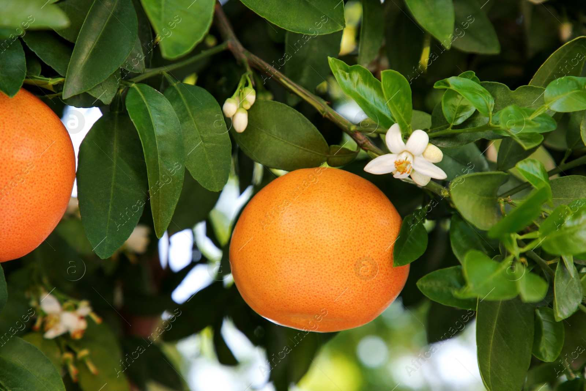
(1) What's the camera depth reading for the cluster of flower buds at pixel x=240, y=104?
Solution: Its depth is about 434 millimetres.
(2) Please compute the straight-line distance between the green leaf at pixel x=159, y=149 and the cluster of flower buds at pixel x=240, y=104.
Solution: About 81 millimetres.
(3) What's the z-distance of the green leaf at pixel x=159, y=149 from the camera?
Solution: Maybe 377 millimetres.
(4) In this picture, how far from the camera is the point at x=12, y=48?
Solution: Close to 365 millimetres.
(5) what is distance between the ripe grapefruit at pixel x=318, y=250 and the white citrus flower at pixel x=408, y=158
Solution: 80 millimetres or so.
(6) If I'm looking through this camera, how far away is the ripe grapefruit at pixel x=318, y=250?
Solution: I'd say 388 millimetres.
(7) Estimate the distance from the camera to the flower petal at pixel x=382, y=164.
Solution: 387 millimetres or so.
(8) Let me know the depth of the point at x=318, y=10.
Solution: 405 millimetres from the camera.
